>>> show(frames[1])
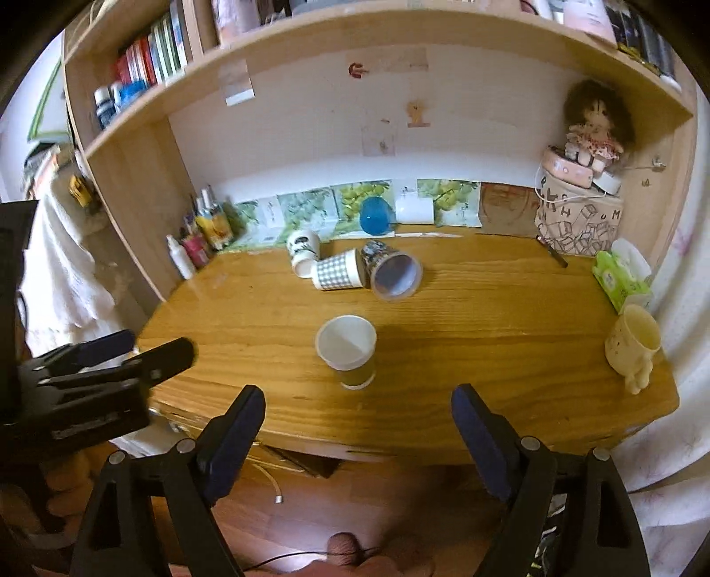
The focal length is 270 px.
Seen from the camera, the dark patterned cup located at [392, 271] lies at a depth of 46.1cm.
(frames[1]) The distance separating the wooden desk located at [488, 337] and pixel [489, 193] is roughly 40.4cm.
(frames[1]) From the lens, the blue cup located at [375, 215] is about 61.2cm away.
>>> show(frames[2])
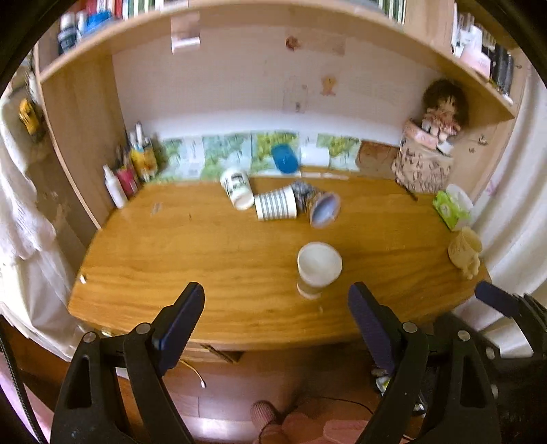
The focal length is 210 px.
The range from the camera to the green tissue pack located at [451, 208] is 49.1cm.
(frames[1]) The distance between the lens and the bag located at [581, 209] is 41.1cm.
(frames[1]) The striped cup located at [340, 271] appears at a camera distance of 47.3cm.
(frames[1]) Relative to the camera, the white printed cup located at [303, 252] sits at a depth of 53.0cm.
